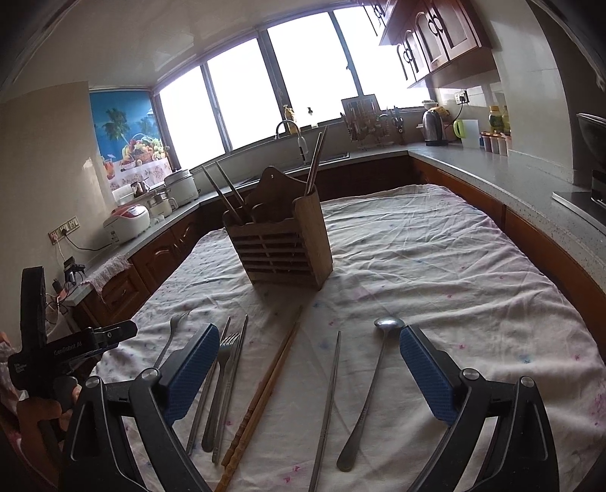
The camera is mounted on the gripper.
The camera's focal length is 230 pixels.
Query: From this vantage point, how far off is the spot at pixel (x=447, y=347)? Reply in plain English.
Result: The spot at pixel (x=447, y=347) sits about 193 millimetres away.
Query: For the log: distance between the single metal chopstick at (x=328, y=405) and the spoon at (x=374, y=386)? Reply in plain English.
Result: I'd say 46 millimetres.
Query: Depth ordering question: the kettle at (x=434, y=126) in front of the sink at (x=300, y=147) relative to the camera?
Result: yes
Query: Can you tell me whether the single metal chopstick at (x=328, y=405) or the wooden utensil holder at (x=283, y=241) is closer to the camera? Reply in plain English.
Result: The single metal chopstick.
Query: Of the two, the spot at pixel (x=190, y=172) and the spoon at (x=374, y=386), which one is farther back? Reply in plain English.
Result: The spot at pixel (x=190, y=172) is the more distant one.
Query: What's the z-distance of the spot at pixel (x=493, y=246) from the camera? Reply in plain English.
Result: The depth is 293 millimetres.
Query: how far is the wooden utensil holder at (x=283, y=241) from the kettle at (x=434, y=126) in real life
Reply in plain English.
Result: Looks like 1309 millimetres.
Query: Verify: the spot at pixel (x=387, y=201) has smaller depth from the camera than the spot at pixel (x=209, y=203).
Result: yes
